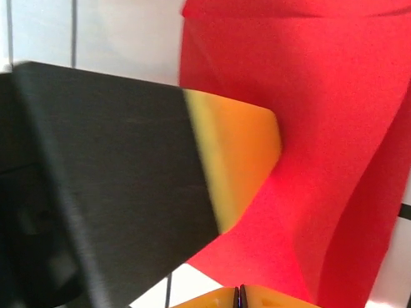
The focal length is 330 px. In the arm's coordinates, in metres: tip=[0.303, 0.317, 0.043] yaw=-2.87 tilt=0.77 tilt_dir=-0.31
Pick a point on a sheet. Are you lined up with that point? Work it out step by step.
Sheet: pixel (341, 128)
Where the gripper would land if it went straight down: (293, 273)
Gap right in the image ~ 0.018 m
Gap up in the image ~ 0.049 m
Image right, in the arm's axes = (cos(yaw), sin(yaw)) = (cos(-2.87), sin(-2.87)) = (-0.963, -0.268)
Image up, in the arm's axes = (-sin(yaw), cos(yaw)) = (0.268, -0.963)
Move = gap right * image right + gap up * image up = 0.018 * (-0.963, -0.268) + 0.049 * (0.268, -0.963) = (-0.004, -0.052) m
Goal = tip + move = (0.303, 0.317) + (-0.004, -0.052) = (0.299, 0.265) m
Distance to move = sqrt((-0.004)**2 + (-0.052)**2) = 0.052 m
Lined up (within 0.02 m)? 0.052 >= 0.02, so no
